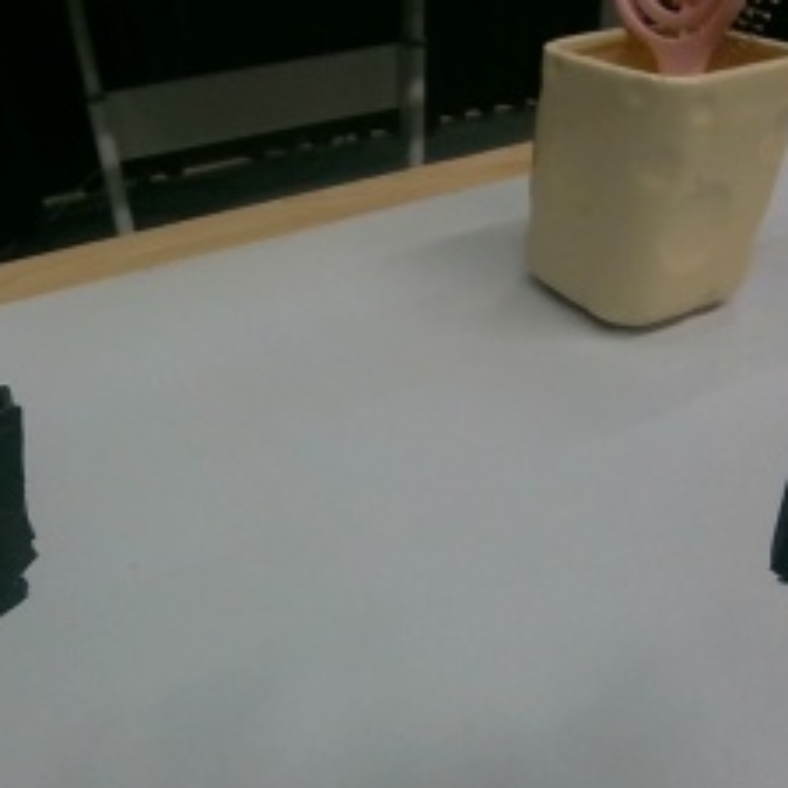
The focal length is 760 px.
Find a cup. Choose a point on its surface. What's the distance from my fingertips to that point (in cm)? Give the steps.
Where the fingertips would meet: pixel (398, 437), depth ≈ 11.2 cm
Cup: pixel (660, 145), depth ≈ 28.3 cm
Forward = object depth − fingertip depth = 28.3 − 11.2 = 17.1 cm
Right of the fingertips ≈ 11.5 cm
Down from the fingertips ≈ -9.9 cm
Straight-line distance = √(forward² + right² + down²) = √(17.1² + 11.5² + (-9.9)²) = 22.9 cm
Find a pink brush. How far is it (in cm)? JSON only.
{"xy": [681, 8], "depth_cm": 31.4}
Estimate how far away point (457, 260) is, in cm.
40.0
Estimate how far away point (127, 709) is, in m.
0.203
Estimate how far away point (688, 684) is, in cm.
20.0
